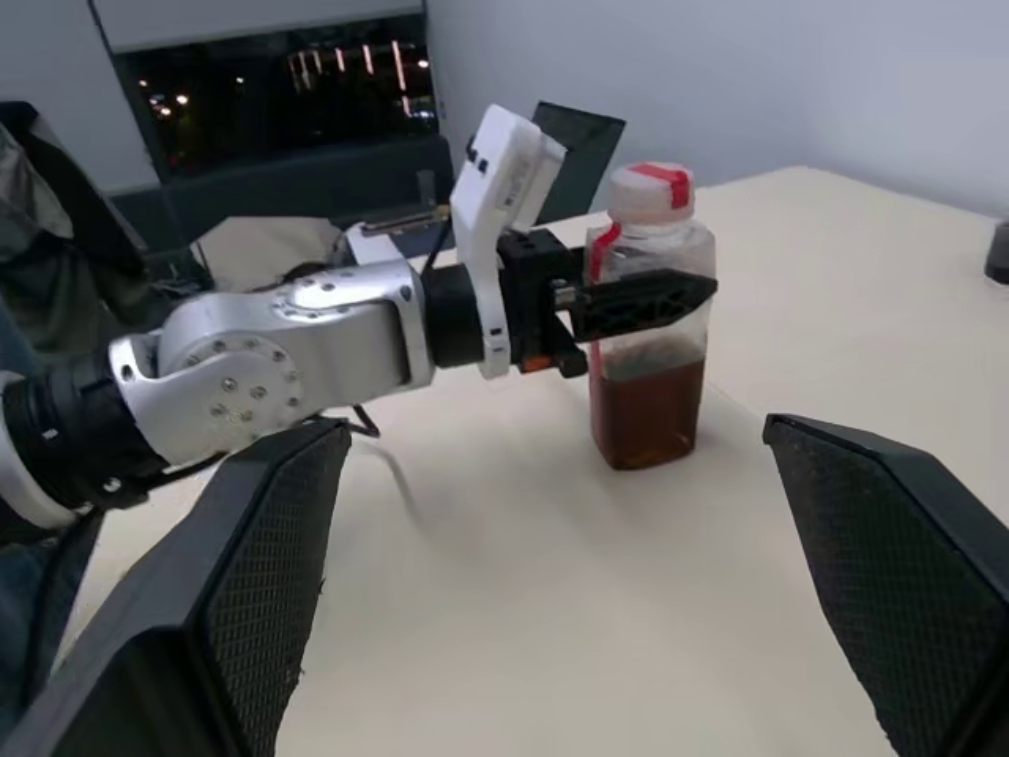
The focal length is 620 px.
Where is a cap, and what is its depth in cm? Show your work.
Location: (650, 193)
Edges: (609, 193), (692, 193)
Size in the image = 692 - 609 = 83 px
Actual size ~ 3.9 cm
Distance from the camera = focal length * actual size / size in the image = 620 * 3.9 / 83 = 29.1 cm
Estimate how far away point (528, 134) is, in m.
0.255
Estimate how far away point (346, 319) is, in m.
0.262
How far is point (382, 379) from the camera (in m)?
0.282
